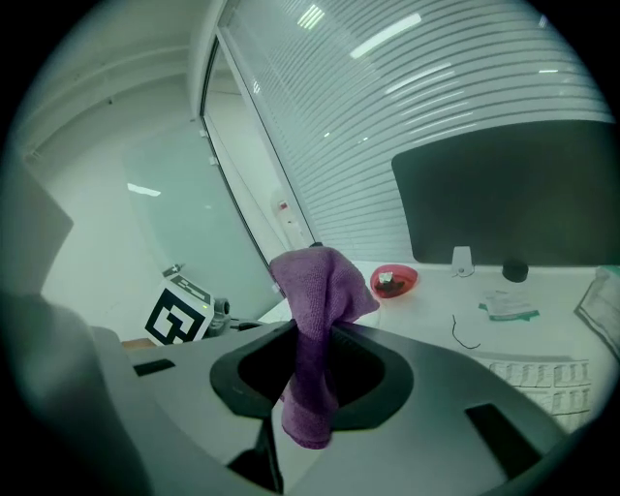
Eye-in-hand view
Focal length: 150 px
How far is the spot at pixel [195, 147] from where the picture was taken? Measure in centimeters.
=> In camera coordinates, the spot at pixel [195, 147] has a depth of 104.9cm.
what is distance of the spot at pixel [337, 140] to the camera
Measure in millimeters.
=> In this image, the depth of the spot at pixel [337, 140] is roughly 345mm.
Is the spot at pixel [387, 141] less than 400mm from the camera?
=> yes
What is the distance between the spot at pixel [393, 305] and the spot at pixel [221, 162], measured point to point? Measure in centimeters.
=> From the spot at pixel [393, 305] to the spot at pixel [221, 162] it is 173.1cm.
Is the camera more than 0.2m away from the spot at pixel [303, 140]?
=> yes
